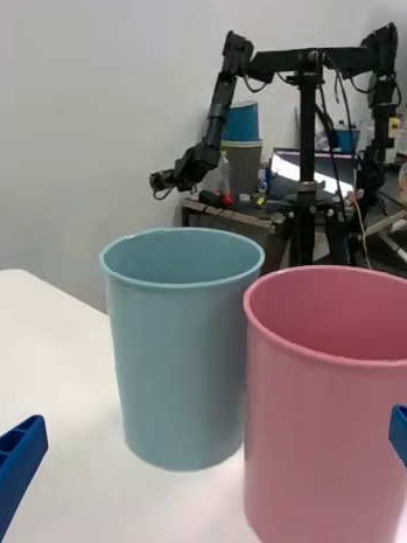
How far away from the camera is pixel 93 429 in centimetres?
54.4

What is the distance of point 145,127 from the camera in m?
1.829

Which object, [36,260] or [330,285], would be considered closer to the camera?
[330,285]

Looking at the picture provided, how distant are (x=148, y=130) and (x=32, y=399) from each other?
1444 millimetres

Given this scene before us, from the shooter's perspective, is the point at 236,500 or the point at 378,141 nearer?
the point at 236,500

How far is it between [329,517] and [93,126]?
5.157 ft

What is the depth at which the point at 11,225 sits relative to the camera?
1529 millimetres

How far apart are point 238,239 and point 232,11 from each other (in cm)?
185.7

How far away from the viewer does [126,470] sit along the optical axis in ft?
1.591

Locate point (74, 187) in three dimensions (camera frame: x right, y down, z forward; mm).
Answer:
(-463, -299, 1667)

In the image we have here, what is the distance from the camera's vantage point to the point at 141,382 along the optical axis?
1.480 ft

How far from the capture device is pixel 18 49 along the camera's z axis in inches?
55.52

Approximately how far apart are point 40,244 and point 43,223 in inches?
2.96

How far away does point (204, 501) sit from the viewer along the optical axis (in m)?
0.447

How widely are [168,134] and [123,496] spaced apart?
167.0 cm

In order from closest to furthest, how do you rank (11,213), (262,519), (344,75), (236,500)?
(262,519) → (236,500) → (344,75) → (11,213)

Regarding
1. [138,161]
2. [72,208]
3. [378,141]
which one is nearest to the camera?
[378,141]

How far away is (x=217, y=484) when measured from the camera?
0.467 metres

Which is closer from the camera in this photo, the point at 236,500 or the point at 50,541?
the point at 50,541

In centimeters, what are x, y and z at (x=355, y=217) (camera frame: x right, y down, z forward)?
(32.0, -11.2, 96.2)

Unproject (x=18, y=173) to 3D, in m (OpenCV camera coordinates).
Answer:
(-0.598, -0.315, 1.504)

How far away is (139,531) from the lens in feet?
1.364

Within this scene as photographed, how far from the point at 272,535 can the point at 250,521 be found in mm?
33
